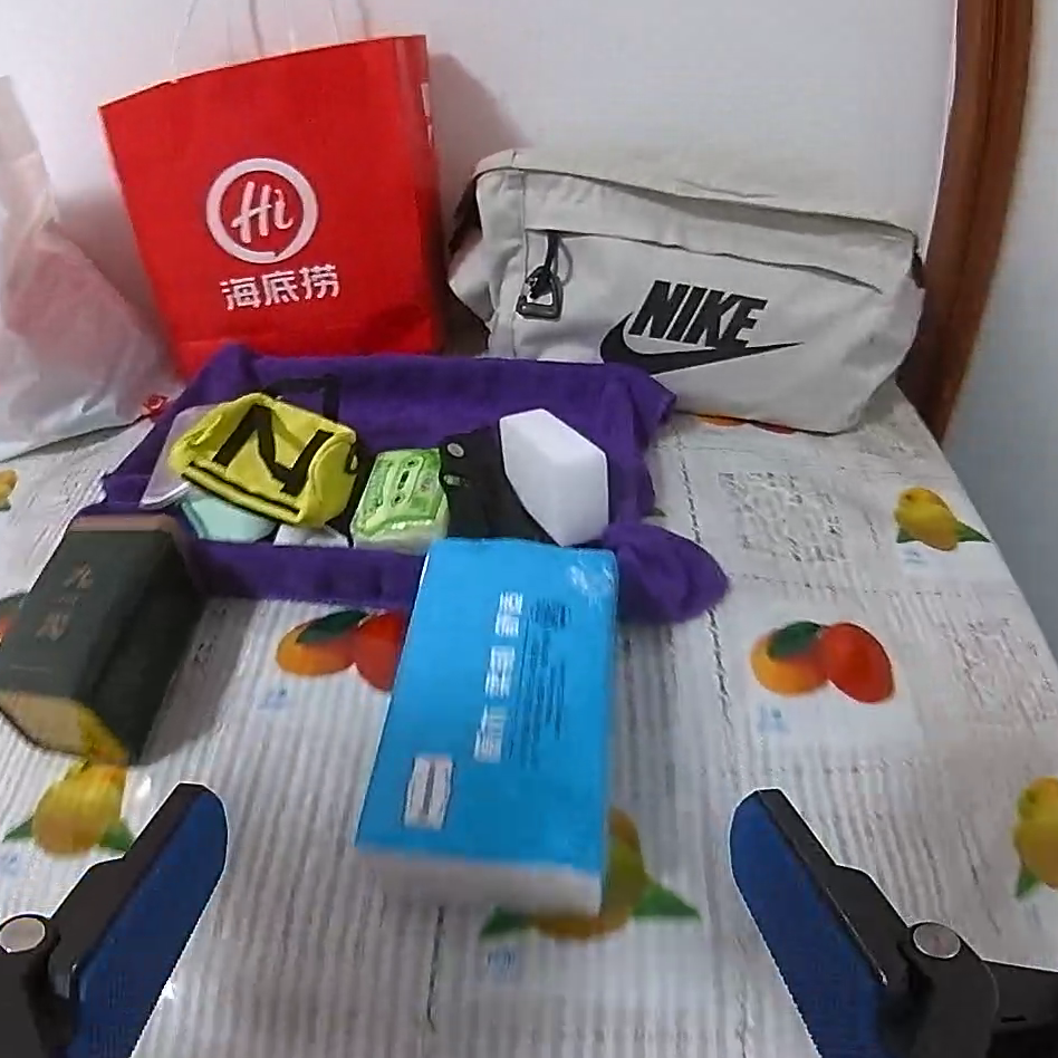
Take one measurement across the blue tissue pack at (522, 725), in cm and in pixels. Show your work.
Physical size ~ 8.5 cm
Edge pixels: (387, 712), (612, 735)
Size in the image = sqrt((612 - 387)**2 + (735 - 712)**2) = 226 px
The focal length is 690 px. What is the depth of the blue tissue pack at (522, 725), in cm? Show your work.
Distance from the camera = focal length * physical size / size in the image = 690 * 8.5 / 226 = 26.0 cm
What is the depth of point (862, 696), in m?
0.311
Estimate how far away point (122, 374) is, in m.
0.496
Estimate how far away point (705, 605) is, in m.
0.352
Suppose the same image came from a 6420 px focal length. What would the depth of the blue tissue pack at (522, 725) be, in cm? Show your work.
Distance from the camera = focal length * physical size / size in the image = 6420 * 8.5 / 226 = 241.5 cm
